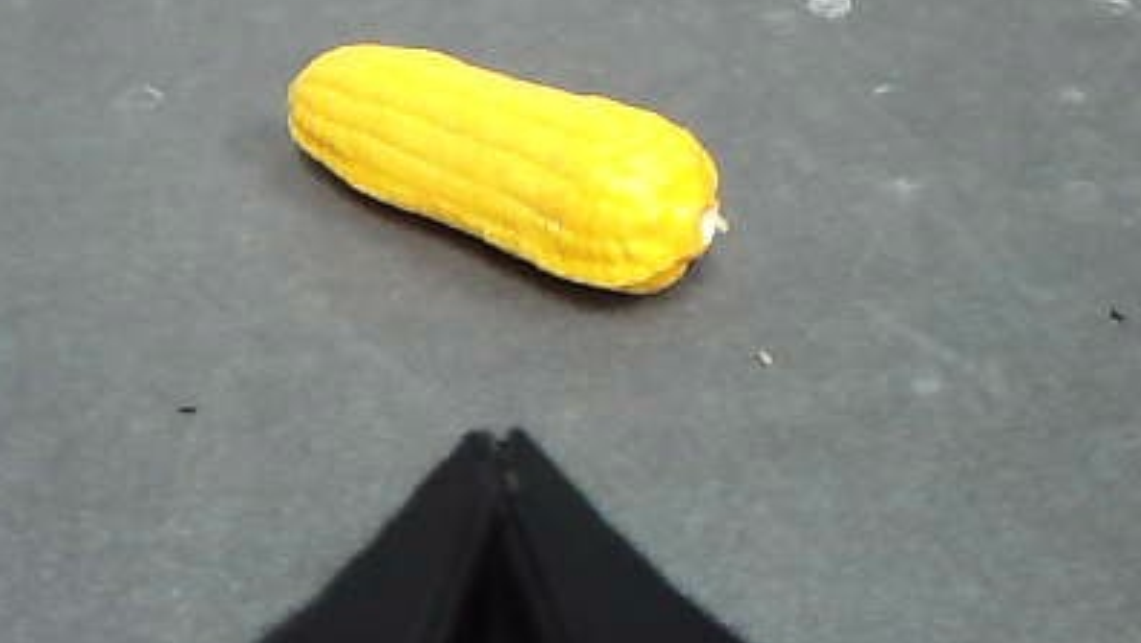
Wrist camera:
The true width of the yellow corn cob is 4.2 centimeters.
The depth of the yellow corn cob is 30.1 centimeters.
